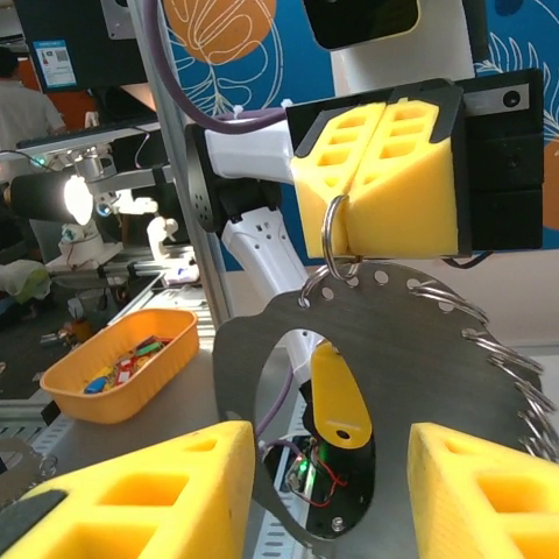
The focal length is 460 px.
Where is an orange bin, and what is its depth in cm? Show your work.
Pixel: (66, 379)
Opposite edges: (63, 411), (195, 317)
Size in the image = sqrt((195 - 63)^2 + (411 - 317)^2) = 162 px
Actual size ≈ 24.7 cm
Depth = focal length * actual size / size in the image = 460 * 24.7 / 162 = 70.1 cm
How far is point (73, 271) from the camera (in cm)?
123.5
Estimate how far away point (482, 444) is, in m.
0.080
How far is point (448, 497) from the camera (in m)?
0.067
